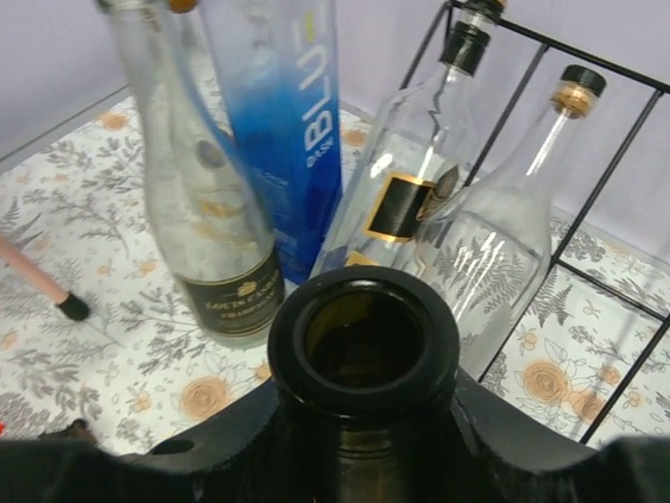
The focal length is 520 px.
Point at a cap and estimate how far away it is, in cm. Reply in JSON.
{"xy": [577, 74], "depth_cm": 32.2}
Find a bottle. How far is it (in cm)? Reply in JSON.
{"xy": [203, 208], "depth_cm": 31.8}
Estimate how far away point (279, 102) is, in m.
0.32
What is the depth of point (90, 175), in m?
0.57
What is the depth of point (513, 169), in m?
0.35
